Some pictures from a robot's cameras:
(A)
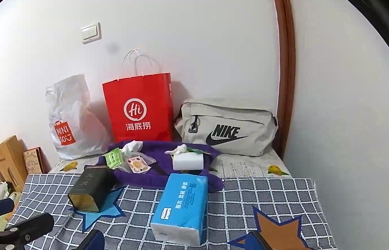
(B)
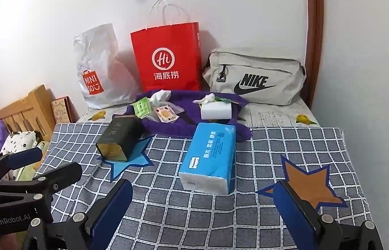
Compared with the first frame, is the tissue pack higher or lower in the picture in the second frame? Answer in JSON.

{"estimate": "higher"}

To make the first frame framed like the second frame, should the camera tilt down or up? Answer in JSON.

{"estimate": "down"}

